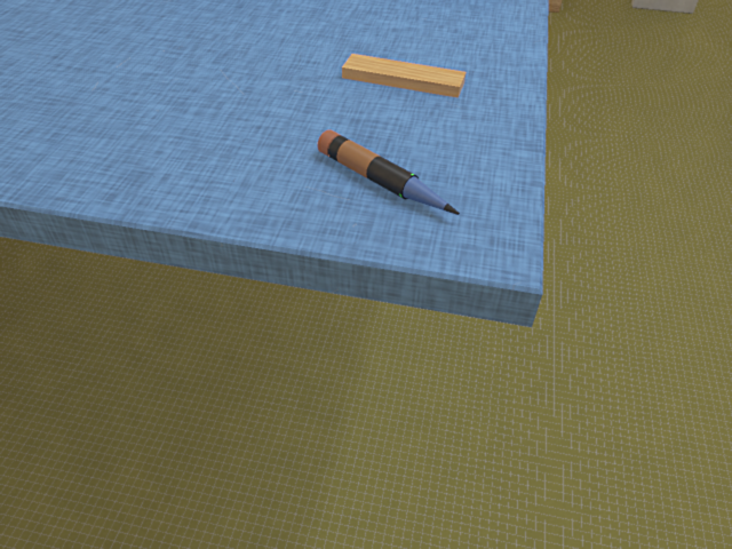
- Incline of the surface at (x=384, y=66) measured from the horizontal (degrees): 0°
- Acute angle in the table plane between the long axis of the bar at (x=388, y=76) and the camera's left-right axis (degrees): 18°
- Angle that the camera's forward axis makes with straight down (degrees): 44°
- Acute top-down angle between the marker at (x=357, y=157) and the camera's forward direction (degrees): 48°
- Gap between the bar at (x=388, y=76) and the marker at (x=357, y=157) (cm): 9 centimetres
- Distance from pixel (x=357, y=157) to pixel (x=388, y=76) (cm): 11 centimetres
